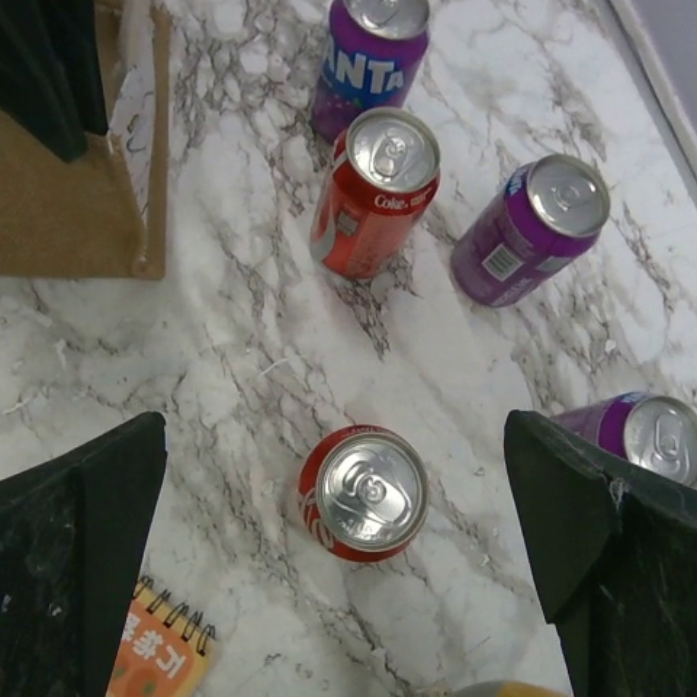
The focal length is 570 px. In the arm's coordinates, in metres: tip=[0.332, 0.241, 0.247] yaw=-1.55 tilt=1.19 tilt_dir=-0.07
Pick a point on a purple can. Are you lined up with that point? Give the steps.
Purple can: pixel (379, 39)
Spot straight below the gripper: (265, 486)
Offset right in the picture ~ 0.048 m
Offset up in the picture ~ 0.249 m
Picture right, in the arm's axes = (cos(yaw), sin(yaw)) = (cos(-1.55), sin(-1.55)) = (0.021, -1.000)
Picture up, in the arm's axes = (-sin(yaw), cos(yaw)) = (1.000, 0.021)
Move = offset right * picture right + offset up * picture up = 0.048 * (0.021, -1.000) + 0.249 * (1.000, 0.021) = (0.250, -0.043) m
New position = tip + move = (0.332, 0.241) + (0.250, -0.043) = (0.582, 0.198) m
Distance to move = sqrt(0.250**2 + (-0.043)**2) = 0.254 m
Lined up (within 0.02 m)? 0.254 >= 0.02, so no
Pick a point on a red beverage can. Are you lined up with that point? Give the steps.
Red beverage can: pixel (382, 180)
Spot straight below the gripper: (265, 486)
Offset right in the picture ~ 0.048 m
Offset up in the picture ~ 0.152 m
Picture right, in the arm's axes = (cos(yaw), sin(yaw)) = (cos(-1.55), sin(-1.55)) = (0.021, -1.000)
Picture up, in the arm's axes = (-sin(yaw), cos(yaw)) = (1.000, 0.021)
Move = offset right * picture right + offset up * picture up = 0.048 * (0.021, -1.000) + 0.152 * (1.000, 0.021) = (0.153, -0.045) m
New position = tip + move = (0.332, 0.241) + (0.153, -0.045) = (0.485, 0.196) m
Distance to move = sqrt(0.153**2 + (-0.045)**2) = 0.159 m
Lined up (within 0.02 m)? 0.159 >= 0.02, so no
